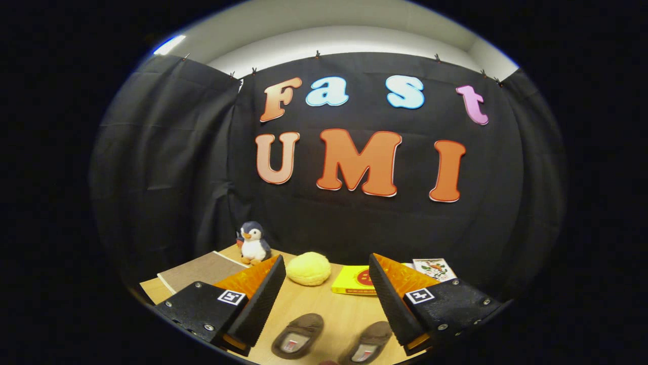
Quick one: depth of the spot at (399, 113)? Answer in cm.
Along the camera's viewing axis, the spot at (399, 113) is 67.2 centimetres out.
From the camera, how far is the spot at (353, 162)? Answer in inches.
The range from the camera to the spot at (353, 162) is 30.3 inches.
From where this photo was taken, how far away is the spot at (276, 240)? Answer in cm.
The spot at (276, 240) is at a depth of 98.4 centimetres.
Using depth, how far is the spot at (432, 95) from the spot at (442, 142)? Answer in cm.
distance from the spot at (432, 95) to the spot at (442, 142) is roughly 30.0 centimetres
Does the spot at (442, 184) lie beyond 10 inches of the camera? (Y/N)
Y
